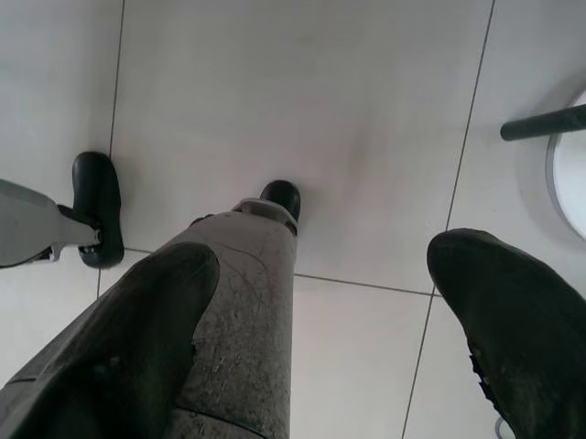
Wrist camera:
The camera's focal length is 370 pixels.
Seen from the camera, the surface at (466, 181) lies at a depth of 56.1 cm.
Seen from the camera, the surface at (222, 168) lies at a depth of 57.6 cm.
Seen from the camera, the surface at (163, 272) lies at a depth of 7.7 cm.
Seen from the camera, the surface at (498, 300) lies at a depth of 7.4 cm.
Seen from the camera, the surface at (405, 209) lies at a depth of 56.9 cm.
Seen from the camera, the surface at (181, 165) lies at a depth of 57.9 cm.
